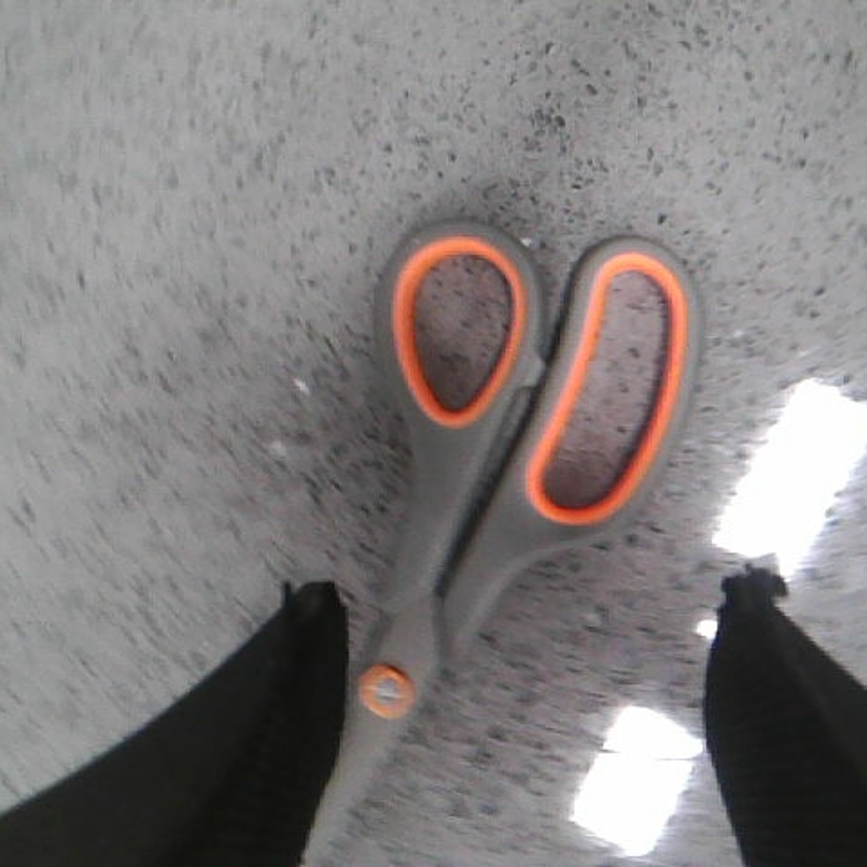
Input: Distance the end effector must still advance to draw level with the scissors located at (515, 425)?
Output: 0.099 m.
